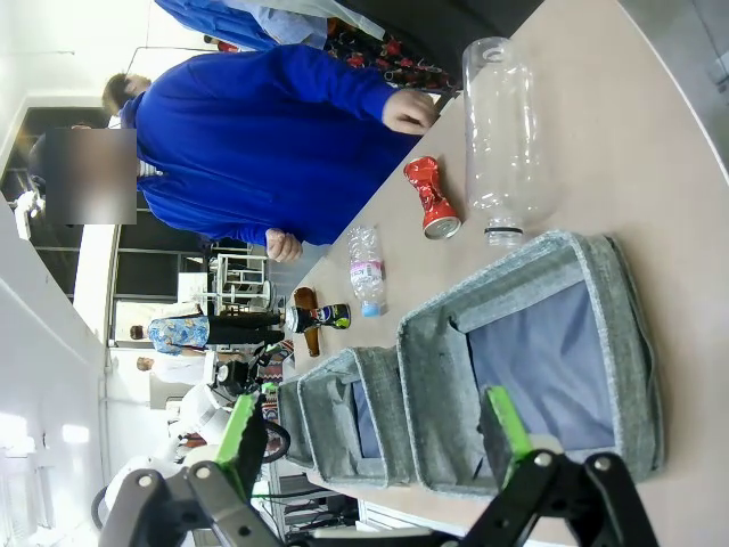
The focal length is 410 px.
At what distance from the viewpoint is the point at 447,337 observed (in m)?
0.53

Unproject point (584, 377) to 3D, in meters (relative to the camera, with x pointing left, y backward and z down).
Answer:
(-0.211, -0.348, 0.092)

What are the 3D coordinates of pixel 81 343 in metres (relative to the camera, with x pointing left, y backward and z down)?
(3.371, -4.039, 0.740)

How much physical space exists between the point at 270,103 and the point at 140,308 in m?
5.61

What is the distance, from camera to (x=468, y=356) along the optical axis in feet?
1.66

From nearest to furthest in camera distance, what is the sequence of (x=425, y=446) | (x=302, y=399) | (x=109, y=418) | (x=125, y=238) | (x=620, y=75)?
(x=620, y=75), (x=425, y=446), (x=302, y=399), (x=109, y=418), (x=125, y=238)

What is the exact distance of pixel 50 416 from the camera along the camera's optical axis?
2.86 meters

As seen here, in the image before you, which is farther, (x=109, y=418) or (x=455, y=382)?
(x=109, y=418)

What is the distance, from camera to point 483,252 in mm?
504

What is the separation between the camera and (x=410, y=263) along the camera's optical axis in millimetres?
661

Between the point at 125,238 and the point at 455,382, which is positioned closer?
the point at 455,382

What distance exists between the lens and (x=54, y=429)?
9.443 feet

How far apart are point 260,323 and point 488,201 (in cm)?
444.4

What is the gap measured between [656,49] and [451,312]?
15.16 inches

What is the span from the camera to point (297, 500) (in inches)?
82.51

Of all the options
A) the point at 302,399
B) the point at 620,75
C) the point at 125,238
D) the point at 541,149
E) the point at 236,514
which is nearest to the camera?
the point at 236,514

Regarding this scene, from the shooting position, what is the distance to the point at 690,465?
0.780 ft

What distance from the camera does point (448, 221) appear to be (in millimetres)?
533

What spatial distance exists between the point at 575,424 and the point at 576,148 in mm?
278

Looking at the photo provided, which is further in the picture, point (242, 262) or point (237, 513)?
point (242, 262)

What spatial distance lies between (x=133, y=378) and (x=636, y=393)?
239.43 inches

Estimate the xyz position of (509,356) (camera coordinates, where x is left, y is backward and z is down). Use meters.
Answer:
(-0.165, -0.443, 0.085)

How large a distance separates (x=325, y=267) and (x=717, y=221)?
34.44 inches
